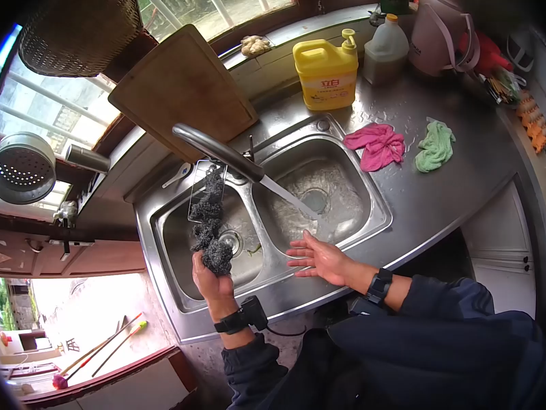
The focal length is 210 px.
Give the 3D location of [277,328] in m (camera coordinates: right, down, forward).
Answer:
(0.025, 0.855, 1.274)

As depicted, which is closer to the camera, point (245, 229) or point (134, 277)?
point (245, 229)

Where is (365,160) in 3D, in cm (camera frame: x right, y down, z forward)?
(24.3, -12.0, 51.1)

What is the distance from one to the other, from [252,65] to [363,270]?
553 millimetres

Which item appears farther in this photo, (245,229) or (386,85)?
(245,229)

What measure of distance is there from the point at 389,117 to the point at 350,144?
16.5 centimetres

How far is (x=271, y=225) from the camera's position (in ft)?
2.272

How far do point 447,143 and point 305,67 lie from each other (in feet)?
1.496

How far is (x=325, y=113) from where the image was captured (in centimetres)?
56.7

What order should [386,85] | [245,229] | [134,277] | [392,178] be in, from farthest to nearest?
1. [134,277]
2. [245,229]
3. [386,85]
4. [392,178]

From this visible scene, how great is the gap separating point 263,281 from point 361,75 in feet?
2.346

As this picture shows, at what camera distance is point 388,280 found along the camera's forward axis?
307mm

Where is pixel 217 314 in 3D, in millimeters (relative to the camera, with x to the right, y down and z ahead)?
(-109, 209, 354)

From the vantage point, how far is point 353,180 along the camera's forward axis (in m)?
0.665

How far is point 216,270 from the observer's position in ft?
1.264

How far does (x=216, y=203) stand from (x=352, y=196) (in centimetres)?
46.0

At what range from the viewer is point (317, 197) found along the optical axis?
2.330 feet

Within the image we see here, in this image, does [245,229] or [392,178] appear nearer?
[392,178]

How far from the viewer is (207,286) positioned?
1.196 ft

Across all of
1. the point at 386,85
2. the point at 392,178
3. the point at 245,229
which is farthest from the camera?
the point at 245,229

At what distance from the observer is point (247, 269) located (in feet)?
2.490

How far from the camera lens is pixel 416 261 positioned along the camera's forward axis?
4.368 ft

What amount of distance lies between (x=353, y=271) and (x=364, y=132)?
14.98 inches
